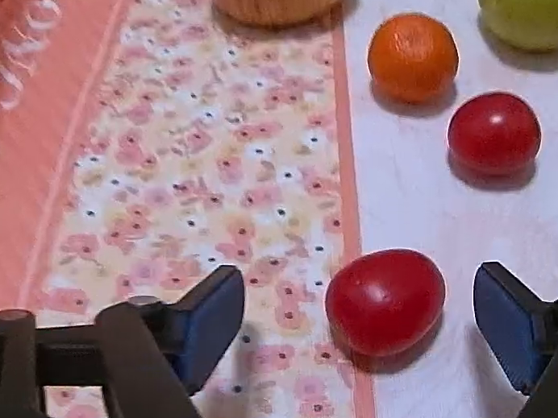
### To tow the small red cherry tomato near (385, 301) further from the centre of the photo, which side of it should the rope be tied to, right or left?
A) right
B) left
A

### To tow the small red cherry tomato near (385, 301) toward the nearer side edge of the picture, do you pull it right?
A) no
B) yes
B

